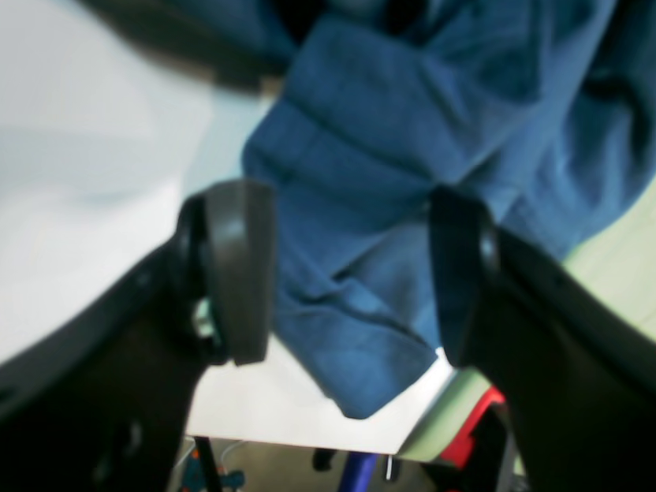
Of the t-shirt @ 365,121 and the surface at 187,232, which lies nearer to the camera?
The surface at 187,232.
Please report the distance between the lens and the surface at 522,405. Report lengths in centimeters.
7.8 centimeters.
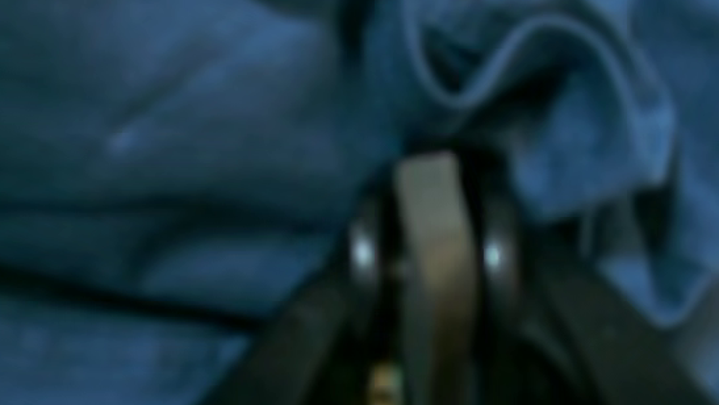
Please report the distance between the lens and the surface at 444,310. Report lengths in centimeters.
9.0 centimeters.
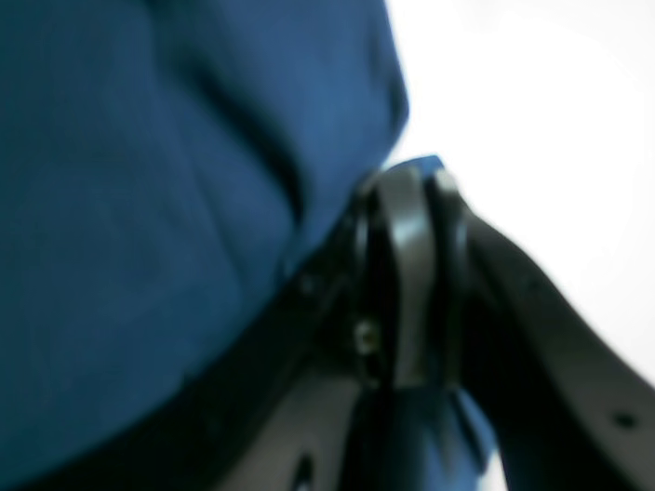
Please report the distance between the lens and the surface at 235,132. Report lengths in centimeters.
17.4 centimeters.
